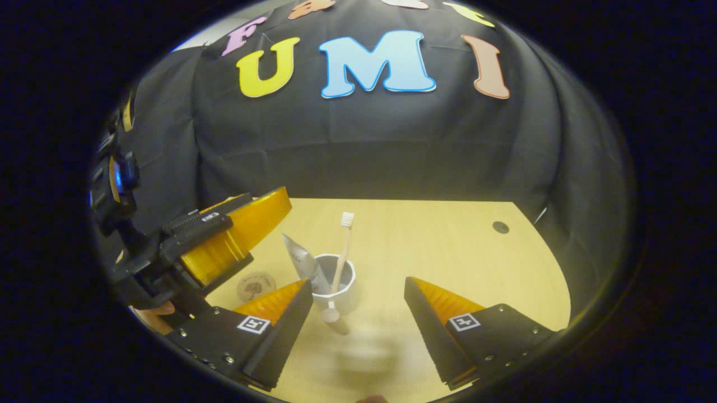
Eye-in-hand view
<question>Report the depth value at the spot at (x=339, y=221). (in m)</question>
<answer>0.466 m</answer>
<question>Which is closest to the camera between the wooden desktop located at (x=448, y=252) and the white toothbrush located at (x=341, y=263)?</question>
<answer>the white toothbrush</answer>
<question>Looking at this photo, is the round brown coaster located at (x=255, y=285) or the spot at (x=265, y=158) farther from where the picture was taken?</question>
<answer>the spot at (x=265, y=158)</answer>
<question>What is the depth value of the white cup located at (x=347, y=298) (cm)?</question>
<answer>20.5 cm</answer>
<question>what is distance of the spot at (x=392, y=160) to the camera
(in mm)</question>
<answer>553 mm</answer>
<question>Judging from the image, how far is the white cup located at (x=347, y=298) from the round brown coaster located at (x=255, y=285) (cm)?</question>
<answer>21.0 cm</answer>
